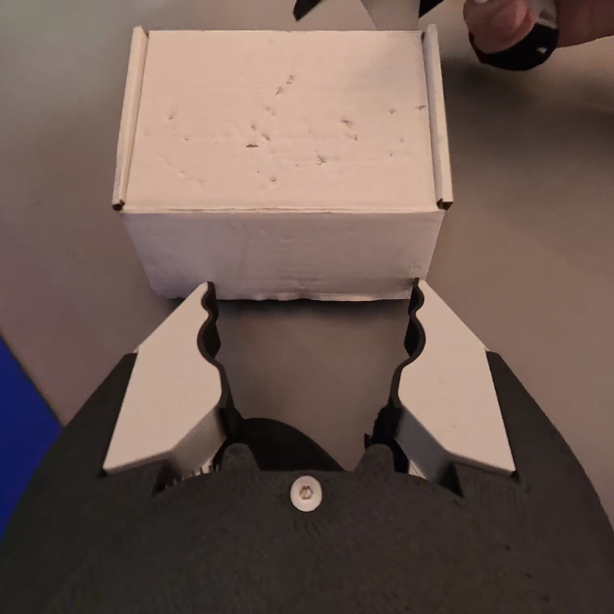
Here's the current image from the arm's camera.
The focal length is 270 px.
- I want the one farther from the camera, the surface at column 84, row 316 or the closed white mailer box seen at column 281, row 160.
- Looking at the surface at column 84, row 316 and the closed white mailer box seen at column 281, row 160, the one further back is the surface at column 84, row 316.
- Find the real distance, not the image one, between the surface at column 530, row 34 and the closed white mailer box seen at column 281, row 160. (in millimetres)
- Taking depth into account, the surface at column 530, row 34 and the closed white mailer box seen at column 281, row 160 are 177 millimetres apart.
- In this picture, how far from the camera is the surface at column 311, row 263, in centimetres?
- Seen from the camera, the surface at column 311, row 263 lies at a depth of 13.9 centimetres.
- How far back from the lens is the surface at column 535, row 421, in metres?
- The range from the camera to the surface at column 535, row 421 is 0.065 metres.
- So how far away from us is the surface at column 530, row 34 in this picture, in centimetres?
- Seen from the camera, the surface at column 530, row 34 lies at a depth of 15.7 centimetres.
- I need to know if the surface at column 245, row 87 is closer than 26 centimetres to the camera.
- yes
